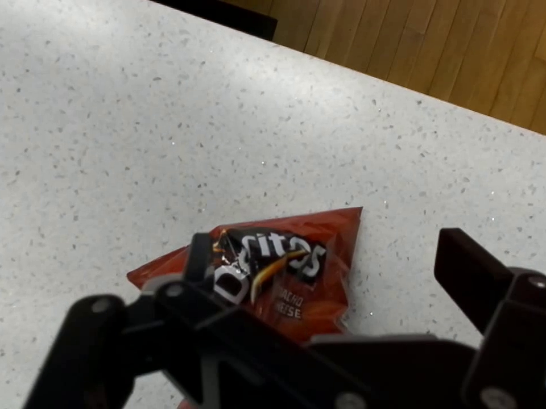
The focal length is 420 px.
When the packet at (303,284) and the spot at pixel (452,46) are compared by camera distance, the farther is the spot at pixel (452,46).
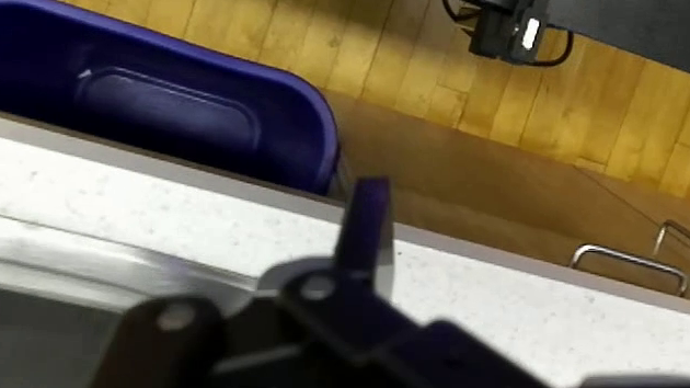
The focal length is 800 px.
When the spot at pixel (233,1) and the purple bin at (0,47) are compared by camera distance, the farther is the spot at pixel (233,1).
